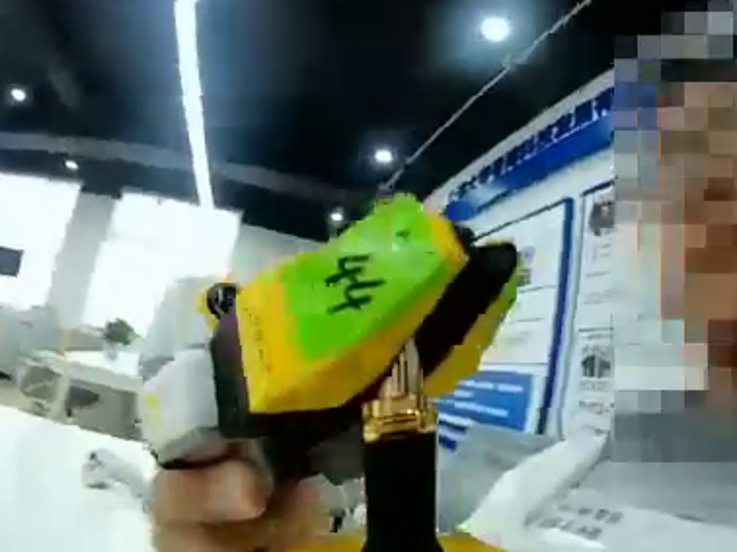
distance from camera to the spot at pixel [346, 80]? 277cm
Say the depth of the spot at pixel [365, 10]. 211cm
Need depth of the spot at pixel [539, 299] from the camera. 179cm
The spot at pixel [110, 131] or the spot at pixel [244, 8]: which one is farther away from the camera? The spot at pixel [110, 131]
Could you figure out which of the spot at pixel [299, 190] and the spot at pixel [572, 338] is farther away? The spot at pixel [299, 190]
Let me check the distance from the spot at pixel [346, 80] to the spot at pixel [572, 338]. 233cm
